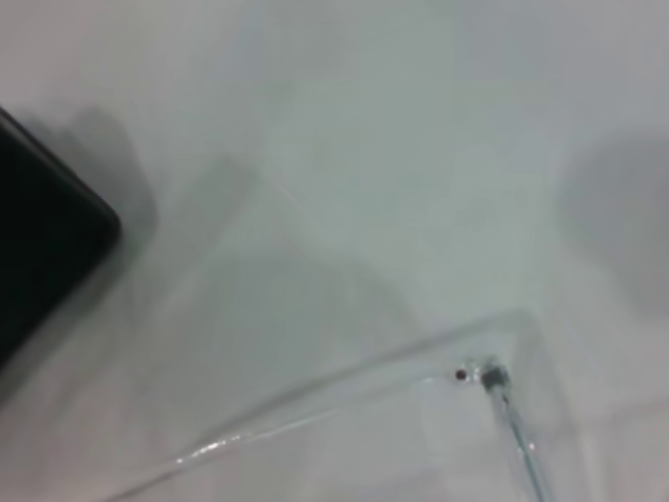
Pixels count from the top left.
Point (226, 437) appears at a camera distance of 28.3 cm.
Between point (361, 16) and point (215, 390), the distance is 13.8 cm.
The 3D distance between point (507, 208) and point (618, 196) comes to 3.4 cm.
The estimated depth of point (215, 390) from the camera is 28.9 cm.
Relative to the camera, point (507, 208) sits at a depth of 28.4 cm.
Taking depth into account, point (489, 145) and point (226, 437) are 12.7 cm apart.
